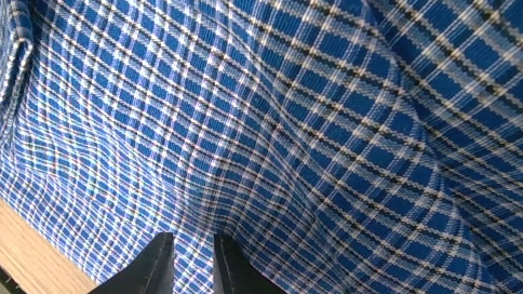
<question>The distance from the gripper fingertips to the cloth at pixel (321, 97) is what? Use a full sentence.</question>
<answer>The gap between the jaw tips and the cloth at pixel (321, 97) is about 7.5cm.</answer>
